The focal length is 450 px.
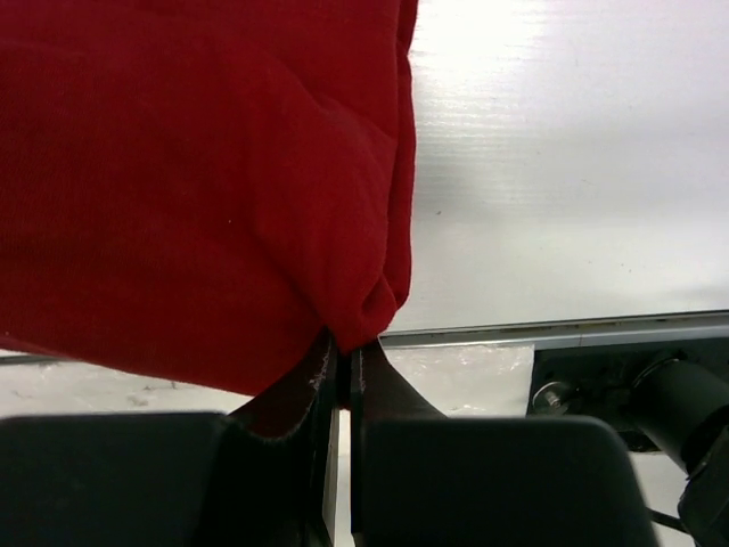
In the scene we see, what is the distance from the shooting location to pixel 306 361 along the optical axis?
110 millimetres

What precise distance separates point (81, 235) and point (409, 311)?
0.186 m

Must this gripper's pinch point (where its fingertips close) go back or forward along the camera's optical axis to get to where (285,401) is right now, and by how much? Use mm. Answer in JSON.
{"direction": "back", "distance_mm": 64}

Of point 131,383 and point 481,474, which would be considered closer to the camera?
point 481,474

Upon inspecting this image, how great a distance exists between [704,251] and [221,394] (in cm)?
33.5

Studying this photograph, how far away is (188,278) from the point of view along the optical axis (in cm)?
16.7

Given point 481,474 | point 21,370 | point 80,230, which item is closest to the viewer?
point 481,474

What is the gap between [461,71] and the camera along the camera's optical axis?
0.803ft

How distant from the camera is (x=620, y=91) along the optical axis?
0.843 feet

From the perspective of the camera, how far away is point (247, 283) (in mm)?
164

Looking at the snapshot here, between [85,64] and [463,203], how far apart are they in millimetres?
196

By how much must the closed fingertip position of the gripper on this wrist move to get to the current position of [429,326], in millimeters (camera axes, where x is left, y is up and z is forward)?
(-47, -13, 146)

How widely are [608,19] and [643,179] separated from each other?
0.095 meters

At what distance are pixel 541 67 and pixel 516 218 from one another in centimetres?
8.5

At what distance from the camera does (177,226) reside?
17.2cm

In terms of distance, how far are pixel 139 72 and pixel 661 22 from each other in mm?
269

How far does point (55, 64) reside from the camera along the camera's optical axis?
170mm

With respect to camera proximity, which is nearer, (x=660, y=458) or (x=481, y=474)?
(x=481, y=474)

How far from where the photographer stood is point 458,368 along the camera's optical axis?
1.011ft

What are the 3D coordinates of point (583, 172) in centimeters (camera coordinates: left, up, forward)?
(-13.2, 6.3, 27.1)

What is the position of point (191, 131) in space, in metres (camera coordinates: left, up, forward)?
(0.068, 0.056, 0.174)

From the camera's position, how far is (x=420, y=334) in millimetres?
297

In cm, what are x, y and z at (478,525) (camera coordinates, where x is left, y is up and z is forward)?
(-0.7, -1.6, 2.9)

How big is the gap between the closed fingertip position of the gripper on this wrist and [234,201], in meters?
0.069

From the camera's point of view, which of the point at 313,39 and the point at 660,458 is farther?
the point at 660,458

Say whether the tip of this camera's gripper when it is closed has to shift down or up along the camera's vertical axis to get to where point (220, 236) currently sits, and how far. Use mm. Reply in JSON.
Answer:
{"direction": "up", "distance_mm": 34}

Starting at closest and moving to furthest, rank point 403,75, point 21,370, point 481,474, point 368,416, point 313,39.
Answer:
point 481,474 < point 368,416 < point 313,39 < point 403,75 < point 21,370
